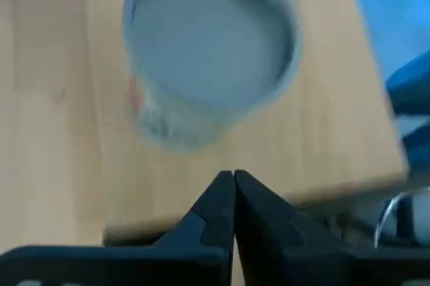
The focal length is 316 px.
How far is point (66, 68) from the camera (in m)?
0.33
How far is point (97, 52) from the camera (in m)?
0.18
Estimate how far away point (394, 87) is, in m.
0.85
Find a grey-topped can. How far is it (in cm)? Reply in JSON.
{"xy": [208, 44], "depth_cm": 11.7}
